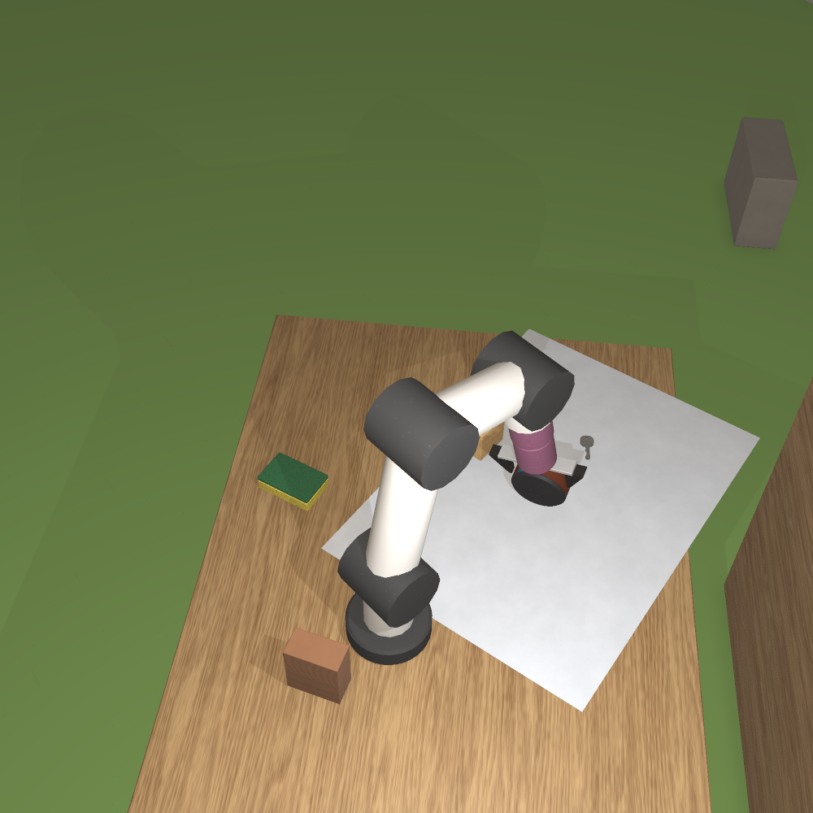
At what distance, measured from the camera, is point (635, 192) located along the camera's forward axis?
3416mm

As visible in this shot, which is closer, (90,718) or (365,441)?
(365,441)

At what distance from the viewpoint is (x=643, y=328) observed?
296.5 cm

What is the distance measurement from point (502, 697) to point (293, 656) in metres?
0.288

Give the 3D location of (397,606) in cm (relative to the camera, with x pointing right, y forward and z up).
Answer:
(-1.1, 130.9, -25.5)

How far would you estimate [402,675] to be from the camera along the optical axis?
1404 millimetres

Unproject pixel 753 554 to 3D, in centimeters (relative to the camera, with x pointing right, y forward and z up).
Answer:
(72.5, 215.5, -31.0)

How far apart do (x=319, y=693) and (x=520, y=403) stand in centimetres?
47.1

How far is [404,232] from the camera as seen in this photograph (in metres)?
3.257

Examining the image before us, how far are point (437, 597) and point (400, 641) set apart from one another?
113 mm

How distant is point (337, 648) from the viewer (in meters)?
1.330

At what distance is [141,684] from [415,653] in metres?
1.000

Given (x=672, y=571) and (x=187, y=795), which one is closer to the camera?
(x=187, y=795)

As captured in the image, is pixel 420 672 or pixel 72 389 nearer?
pixel 420 672

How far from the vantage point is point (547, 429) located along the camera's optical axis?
4.568 ft

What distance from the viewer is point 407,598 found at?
4.316ft

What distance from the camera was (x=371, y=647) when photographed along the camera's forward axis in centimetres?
139.2

